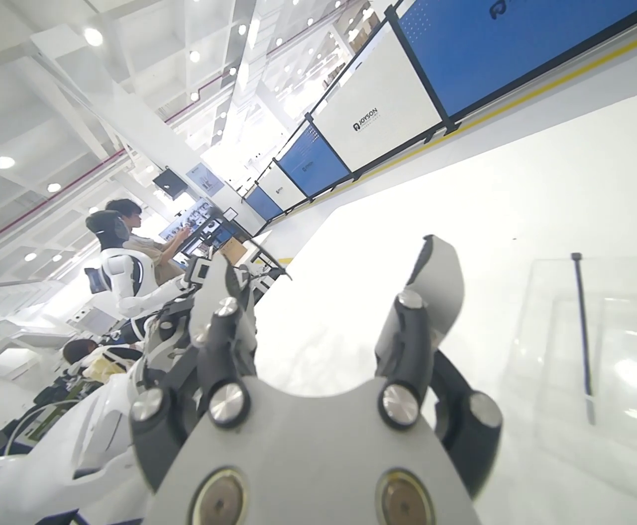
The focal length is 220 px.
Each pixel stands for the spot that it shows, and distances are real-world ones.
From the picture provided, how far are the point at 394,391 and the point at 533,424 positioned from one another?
166 millimetres

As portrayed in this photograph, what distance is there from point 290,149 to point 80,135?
10.576ft

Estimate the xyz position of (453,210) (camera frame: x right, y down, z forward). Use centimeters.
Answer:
(19.3, -5.9, 35.0)

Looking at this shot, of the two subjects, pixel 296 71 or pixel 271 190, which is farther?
pixel 296 71

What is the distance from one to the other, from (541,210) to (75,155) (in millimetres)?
5749

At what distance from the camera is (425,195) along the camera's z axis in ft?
1.447

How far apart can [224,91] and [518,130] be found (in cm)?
554.3

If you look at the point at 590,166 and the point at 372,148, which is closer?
the point at 590,166

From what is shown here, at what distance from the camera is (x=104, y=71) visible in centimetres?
279.7

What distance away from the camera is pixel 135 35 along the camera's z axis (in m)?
3.111

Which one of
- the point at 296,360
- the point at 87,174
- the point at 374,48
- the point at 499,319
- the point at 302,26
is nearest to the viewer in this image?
the point at 499,319

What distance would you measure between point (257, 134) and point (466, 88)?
476.9 cm

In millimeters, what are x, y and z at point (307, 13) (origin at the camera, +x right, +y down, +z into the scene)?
(-523, -4959, 4686)

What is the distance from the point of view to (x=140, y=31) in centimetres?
310.9

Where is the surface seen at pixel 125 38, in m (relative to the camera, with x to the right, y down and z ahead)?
(-2.852, -2.894, 3.027)

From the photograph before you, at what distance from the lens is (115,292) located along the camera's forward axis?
1110mm

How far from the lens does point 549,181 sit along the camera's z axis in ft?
0.869

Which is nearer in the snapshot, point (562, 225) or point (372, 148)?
point (562, 225)

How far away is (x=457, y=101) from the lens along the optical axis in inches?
74.77

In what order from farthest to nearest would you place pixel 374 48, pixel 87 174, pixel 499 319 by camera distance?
1. pixel 87 174
2. pixel 374 48
3. pixel 499 319

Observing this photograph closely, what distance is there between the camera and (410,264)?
335mm

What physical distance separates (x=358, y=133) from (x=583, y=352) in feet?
9.150

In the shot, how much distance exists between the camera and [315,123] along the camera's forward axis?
9.026 feet
